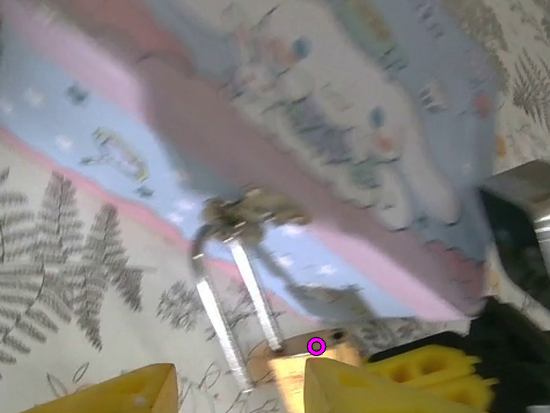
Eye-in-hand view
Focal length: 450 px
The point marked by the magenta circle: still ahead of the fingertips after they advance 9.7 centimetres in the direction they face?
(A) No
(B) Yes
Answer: (A) No
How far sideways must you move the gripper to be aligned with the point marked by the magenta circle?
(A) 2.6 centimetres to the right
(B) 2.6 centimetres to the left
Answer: (A) 2.6 centimetres to the right
